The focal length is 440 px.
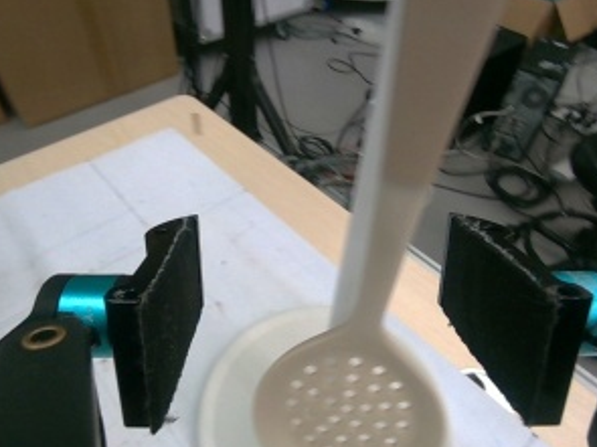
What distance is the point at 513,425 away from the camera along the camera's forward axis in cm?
37.4

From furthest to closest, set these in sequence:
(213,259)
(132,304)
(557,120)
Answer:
(557,120), (213,259), (132,304)

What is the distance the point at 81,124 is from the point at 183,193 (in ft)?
4.82

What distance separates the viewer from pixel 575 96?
6.820 feet

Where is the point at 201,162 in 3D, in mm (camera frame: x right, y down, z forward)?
(-136, -85, 610)

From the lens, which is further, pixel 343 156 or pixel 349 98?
pixel 349 98

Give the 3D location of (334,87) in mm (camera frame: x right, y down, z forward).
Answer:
(169, -638, 2093)

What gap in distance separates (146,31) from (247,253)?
171.6 cm

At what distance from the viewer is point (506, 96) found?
1.58 metres

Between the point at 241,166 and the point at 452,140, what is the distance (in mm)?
1287

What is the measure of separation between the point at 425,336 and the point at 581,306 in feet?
1.27

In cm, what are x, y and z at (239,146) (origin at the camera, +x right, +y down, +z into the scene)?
(-8.9, -11.6, 66.4)

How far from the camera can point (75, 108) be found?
1.83 metres

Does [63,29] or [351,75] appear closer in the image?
[63,29]

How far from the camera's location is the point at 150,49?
1.92 meters

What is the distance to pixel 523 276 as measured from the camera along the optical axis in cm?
7.8

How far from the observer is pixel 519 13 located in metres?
2.15

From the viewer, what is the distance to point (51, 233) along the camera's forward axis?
506mm

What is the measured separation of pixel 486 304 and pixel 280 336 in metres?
0.34

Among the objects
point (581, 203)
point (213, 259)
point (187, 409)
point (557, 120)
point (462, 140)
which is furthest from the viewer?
point (557, 120)

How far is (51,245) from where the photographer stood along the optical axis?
1.617ft

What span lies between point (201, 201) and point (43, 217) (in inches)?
7.63

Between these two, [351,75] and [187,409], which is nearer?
[187,409]
